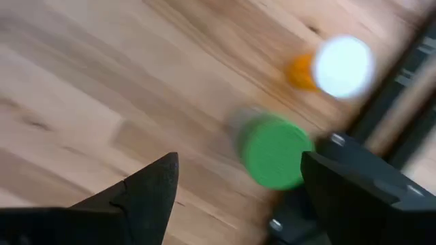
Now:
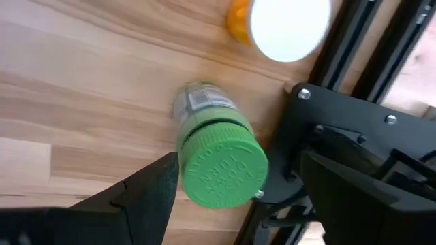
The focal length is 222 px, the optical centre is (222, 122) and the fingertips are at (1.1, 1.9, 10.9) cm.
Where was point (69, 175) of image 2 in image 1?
[123, 150]
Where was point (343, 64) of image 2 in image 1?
[371, 130]
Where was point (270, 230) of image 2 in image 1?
out of view
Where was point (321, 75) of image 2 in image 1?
[352, 131]
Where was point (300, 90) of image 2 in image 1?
[332, 135]
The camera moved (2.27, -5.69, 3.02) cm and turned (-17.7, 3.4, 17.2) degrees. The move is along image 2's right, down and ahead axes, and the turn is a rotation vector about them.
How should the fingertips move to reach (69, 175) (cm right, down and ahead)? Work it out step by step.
Same point in image 1: (123, 150)
Lens distortion: small
Without the rotation = (123, 150) rotated by (17.7, -3.4, -17.2) degrees = (111, 112)
Parallax in y = 112 - 175 = -63 px
Pixels from centre = 112 - 122 = -10 px
Depth = (focal length * move down - pixels from centre * move ahead) / parallax = (222 * (-5.69) - (-10) * 3.02) / (-63) = (-1263.18 - (-30.2)) / (-63) = -1232.98 / (-63) = 19.6 cm
Right of the camera ≈ -13.7 cm
Down from the camera ≈ 4.8 cm
Offset = (right, down, depth) - fingertips = (-13.7, 4.8, 19.6) - (1.1, 1.9, 10.9) = (-14.8, 2.9, 8.7) cm
Would closing now pinch that exact spot? no
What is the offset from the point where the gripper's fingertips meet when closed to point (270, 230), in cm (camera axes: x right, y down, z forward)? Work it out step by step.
Same point in image 1: out of view, so can't triangulate
Depth by eye ≈ 24.9 cm
Right of the camera = (x - centre x) * depth / focal length = (270 - 222) * 24.9 / 222 = 5.4 cm
Down from the camera = (y - centre y) * depth / focal length = (230 - 122) * 24.9 / 222 = 12.1 cm
Offset = (right, down, depth) - fingertips = (5.4, 12.1, 24.9) - (1.1, 1.9, 10.9) = (4.3, 10.2, 14.0) cm
Would closing now pinch that exact spot? no
